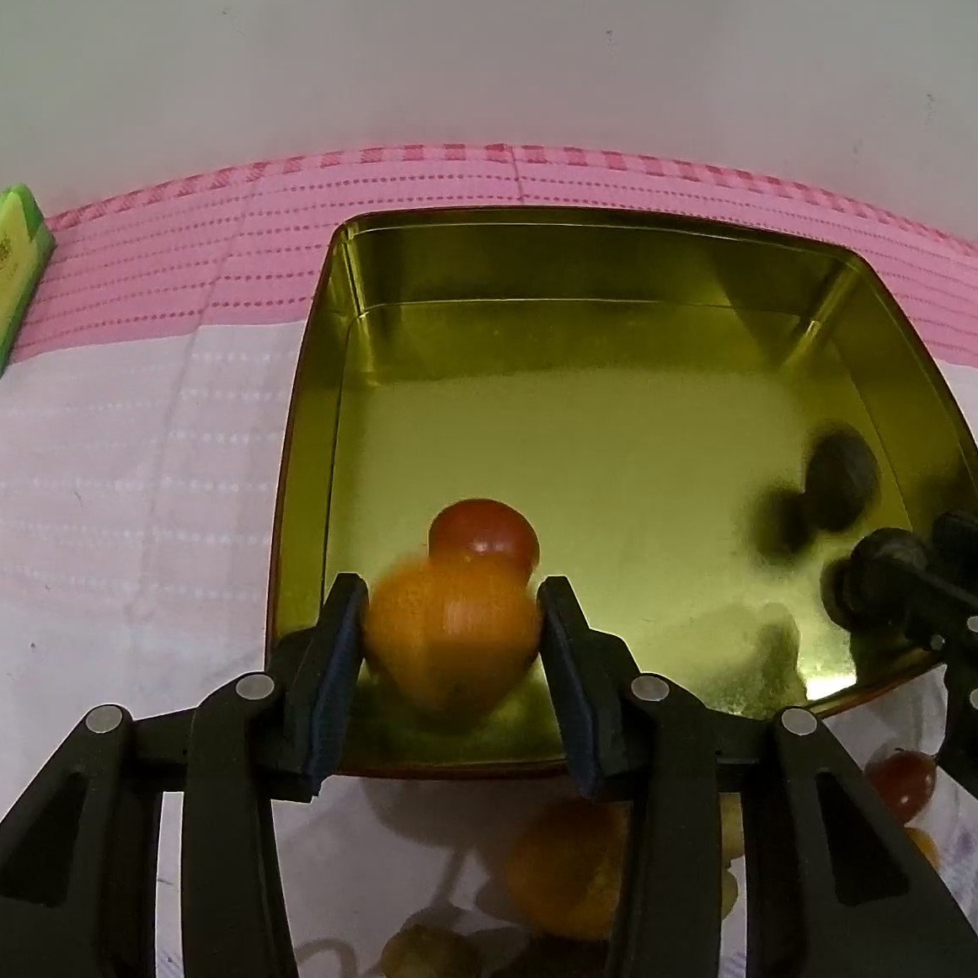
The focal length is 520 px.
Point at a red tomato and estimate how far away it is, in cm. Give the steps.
Pixel: (485, 537)
Edges: (434, 520), (539, 550)
Size in pixels = sqrt((539 - 434)^2 + (550 - 520)^2) = 109 px
Physical size ≈ 3.0 cm
Depth = focal length * physical size / size in pixels = 520 * 3.0 / 109 = 14.3 cm
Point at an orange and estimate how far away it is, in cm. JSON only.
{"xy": [451, 633], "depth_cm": 9.6}
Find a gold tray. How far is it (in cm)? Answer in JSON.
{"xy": [616, 237], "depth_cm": 18.6}
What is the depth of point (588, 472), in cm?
17.5
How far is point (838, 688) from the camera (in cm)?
13.0
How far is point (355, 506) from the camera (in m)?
0.170
